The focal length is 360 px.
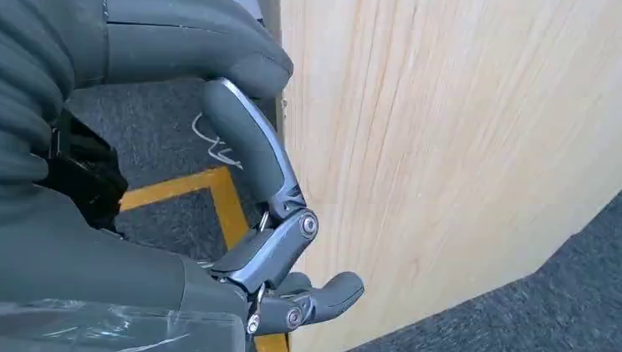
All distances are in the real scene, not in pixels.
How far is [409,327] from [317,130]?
613mm

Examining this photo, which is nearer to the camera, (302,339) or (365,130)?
(365,130)

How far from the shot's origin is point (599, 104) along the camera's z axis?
1.250 ft

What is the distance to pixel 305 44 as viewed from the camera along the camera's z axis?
209 millimetres

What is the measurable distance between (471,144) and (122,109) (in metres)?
1.301

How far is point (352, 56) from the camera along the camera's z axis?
22.7 centimetres

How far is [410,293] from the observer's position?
1.950 feet

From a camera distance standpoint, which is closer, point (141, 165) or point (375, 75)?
point (375, 75)

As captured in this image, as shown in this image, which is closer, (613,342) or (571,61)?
(571,61)

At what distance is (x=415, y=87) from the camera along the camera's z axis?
10.49 inches

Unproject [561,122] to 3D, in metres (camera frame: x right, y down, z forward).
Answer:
(0.255, -0.055, 0.378)

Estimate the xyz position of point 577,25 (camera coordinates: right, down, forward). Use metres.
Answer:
(0.202, -0.114, 0.282)

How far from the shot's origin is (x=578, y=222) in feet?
2.136

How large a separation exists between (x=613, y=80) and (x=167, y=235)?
92.9 centimetres

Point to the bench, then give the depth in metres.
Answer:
(458, 144), 0.338 metres

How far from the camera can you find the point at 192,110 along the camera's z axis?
1.338m

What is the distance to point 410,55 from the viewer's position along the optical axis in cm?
24.4

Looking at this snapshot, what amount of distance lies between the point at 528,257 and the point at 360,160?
1.882ft
